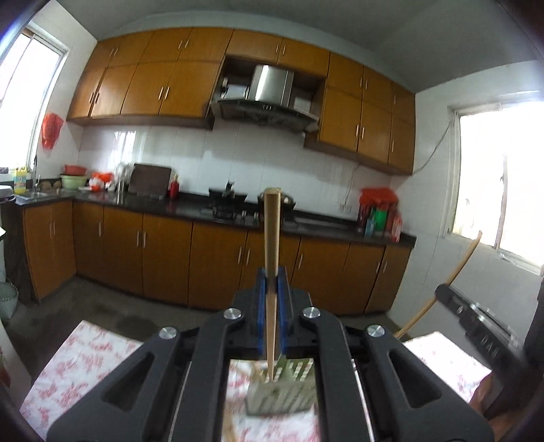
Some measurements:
Out of pixel [388, 317] and pixel [235, 66], closest to the camera is pixel [235, 66].
Along the camera's viewing axis, pixel [327, 108] is 1.48 m out.
Seen from the camera, pixel [392, 168] lies at a depth of 1.77 m.
Of pixel [146, 332] and pixel [355, 241], the one nearer the lens is pixel [146, 332].
In the real scene, pixel [327, 108] and pixel [392, 168] are separated by 0.88 m, point to point.
Pixel [161, 205] is at a depth of 1.40 m.
